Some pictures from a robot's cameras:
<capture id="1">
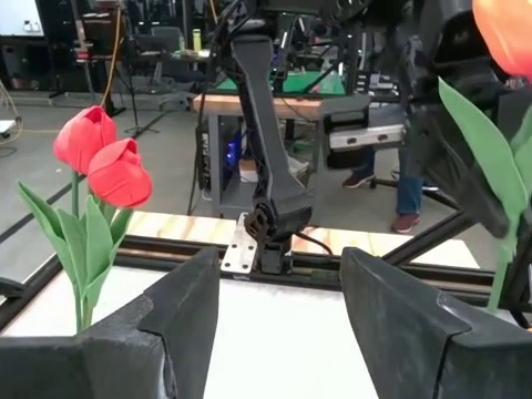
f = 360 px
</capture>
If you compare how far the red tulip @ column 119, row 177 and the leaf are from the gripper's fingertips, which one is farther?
The leaf
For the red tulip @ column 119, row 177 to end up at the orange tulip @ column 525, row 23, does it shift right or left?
Right
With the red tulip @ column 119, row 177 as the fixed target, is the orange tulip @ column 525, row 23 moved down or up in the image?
Down
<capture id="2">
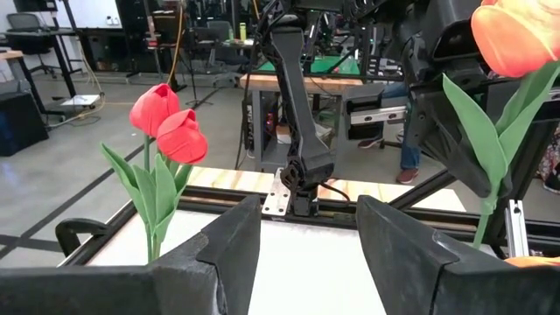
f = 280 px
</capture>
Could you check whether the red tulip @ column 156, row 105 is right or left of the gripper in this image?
Left
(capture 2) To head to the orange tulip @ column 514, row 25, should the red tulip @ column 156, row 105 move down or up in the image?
Up
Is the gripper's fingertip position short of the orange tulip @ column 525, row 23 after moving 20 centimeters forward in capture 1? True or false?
False
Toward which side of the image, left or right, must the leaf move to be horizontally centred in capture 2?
Right
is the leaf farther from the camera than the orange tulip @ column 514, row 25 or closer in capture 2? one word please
Farther
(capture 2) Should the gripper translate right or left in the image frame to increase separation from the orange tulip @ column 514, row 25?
Left
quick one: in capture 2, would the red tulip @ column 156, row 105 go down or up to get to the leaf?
Down
